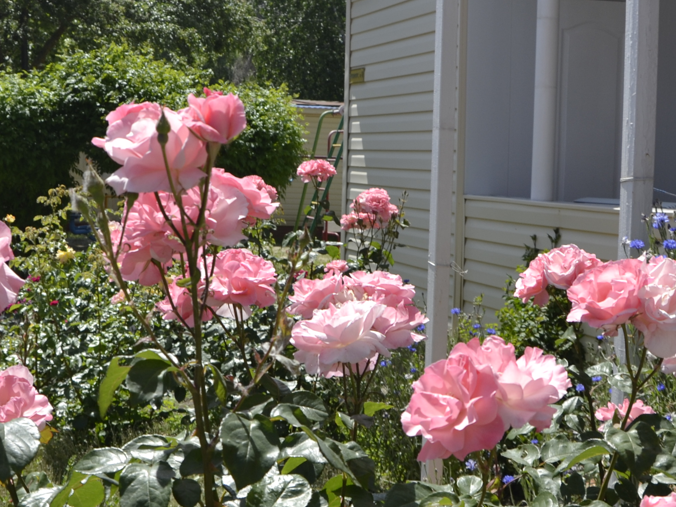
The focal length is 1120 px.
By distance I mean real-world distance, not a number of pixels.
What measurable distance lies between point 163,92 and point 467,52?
5132mm

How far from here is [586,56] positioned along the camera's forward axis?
8.61m

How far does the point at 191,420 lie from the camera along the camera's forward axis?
7.26 feet

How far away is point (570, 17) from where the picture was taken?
857 centimetres

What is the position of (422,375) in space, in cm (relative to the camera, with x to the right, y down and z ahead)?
(13, 19, 177)

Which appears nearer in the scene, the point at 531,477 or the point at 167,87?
the point at 531,477

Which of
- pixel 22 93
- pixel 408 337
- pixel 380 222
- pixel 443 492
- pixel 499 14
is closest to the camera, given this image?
pixel 443 492

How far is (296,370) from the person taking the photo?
4161mm

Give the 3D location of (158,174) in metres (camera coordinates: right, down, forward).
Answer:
(-0.27, -0.12, 1.67)

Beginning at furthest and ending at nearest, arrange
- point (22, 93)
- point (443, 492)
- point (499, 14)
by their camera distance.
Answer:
point (22, 93), point (499, 14), point (443, 492)

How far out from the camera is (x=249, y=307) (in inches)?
92.1

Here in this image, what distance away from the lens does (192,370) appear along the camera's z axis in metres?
1.89

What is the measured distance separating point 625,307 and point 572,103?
6.87 meters

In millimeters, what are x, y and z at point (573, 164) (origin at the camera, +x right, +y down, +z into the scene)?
(1790, -683, 8623)

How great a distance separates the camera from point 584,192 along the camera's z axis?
28.4 feet

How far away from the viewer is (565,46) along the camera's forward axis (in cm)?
858

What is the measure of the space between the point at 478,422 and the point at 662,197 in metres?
6.27

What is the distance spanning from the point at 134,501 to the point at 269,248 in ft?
4.91

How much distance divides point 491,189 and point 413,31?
1.80 metres

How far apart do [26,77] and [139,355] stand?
14.4 metres

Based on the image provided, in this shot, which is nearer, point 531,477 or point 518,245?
point 531,477

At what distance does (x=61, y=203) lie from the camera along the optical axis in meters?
9.16

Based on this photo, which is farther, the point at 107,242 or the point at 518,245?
the point at 518,245
